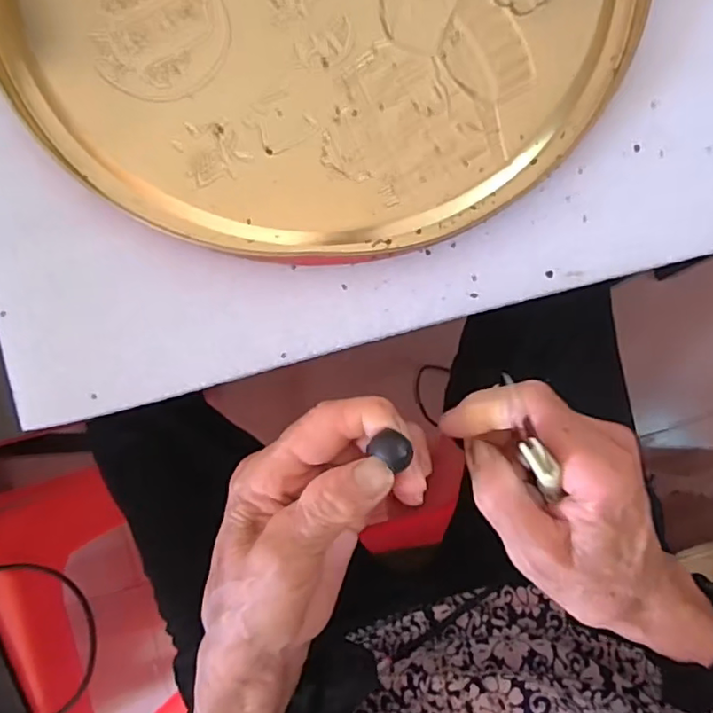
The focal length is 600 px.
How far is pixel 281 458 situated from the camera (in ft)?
0.80

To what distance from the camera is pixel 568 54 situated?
10.98 inches

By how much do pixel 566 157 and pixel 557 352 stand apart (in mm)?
232

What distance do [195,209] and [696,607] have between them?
0.929 ft

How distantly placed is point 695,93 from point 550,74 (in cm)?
6.8

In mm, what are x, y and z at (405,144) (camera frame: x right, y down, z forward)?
(22, -92, 273)

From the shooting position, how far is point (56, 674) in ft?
1.76

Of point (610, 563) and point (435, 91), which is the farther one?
point (435, 91)

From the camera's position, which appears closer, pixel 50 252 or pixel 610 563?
pixel 610 563

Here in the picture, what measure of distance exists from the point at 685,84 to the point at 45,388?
1.035ft

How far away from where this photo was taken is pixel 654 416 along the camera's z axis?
1140mm

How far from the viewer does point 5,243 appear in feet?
0.88

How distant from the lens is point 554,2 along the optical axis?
282 millimetres

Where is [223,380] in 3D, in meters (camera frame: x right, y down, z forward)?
(-0.058, 0.012, 0.267)

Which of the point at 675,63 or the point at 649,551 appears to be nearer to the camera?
the point at 649,551

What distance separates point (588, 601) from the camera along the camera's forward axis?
0.24m

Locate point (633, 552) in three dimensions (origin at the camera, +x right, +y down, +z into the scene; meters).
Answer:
(0.115, 0.082, 0.238)

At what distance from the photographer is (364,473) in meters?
0.23

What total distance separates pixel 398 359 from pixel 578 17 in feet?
2.26

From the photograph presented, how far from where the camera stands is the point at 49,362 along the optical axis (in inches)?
10.37

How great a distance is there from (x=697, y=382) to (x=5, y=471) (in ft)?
4.04
